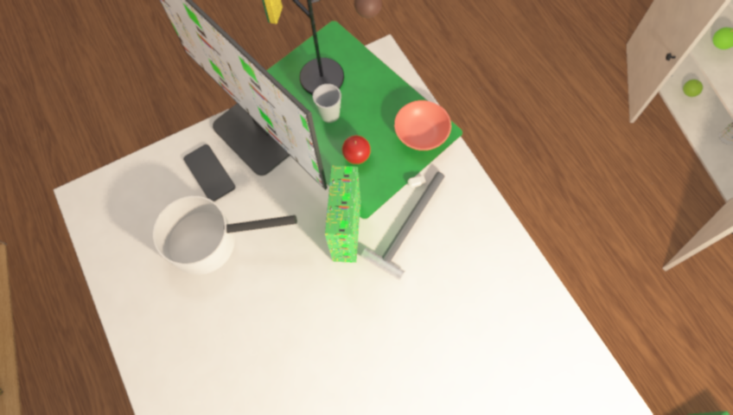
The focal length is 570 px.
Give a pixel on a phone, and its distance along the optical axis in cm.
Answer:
(209, 173), 148.0 cm

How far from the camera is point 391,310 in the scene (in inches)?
52.91

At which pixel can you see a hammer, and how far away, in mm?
(403, 233), 1388 mm

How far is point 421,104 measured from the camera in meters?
1.51

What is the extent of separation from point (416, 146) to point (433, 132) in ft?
0.22

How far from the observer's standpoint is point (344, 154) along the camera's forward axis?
144.9 cm

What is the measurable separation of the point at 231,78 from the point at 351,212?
431mm

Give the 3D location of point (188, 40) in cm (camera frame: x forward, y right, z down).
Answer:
(139.7, -43.3, -40.8)

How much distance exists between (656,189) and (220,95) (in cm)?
184.5

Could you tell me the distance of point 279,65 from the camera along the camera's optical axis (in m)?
1.61

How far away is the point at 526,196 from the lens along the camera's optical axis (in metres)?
2.28

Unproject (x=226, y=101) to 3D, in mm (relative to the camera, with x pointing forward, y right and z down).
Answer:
(2477, -608, -458)

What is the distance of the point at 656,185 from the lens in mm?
2280

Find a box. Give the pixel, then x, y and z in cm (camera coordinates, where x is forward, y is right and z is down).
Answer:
(343, 213), at (121.6, -4.9, 1.4)

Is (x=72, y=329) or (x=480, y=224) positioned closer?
(x=480, y=224)

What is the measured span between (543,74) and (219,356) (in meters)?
1.85

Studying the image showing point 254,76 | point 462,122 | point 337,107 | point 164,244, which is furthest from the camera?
point 462,122

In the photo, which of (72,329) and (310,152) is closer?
(310,152)

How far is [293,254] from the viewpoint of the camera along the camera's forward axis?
4.597ft

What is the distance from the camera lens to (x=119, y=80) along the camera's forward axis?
8.303 ft

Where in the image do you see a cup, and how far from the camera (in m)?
(327, 99), 1.523 m
